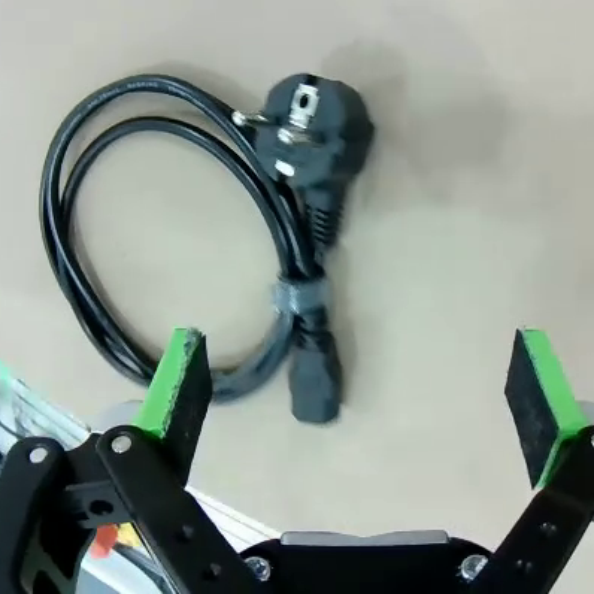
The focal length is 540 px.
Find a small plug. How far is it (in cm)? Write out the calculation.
Pixel: (314, 366)
Edge pixels: (290, 377), (341, 377)
Size in pixels = 341 - 290 = 51 px
True size: about 2.1 cm
Distance = focal length * true size / size in pixels = 540 * 2.1 / 51 = 22.2 cm
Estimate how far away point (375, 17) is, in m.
0.179
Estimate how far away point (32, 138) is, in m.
0.252
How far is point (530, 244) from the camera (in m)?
0.190
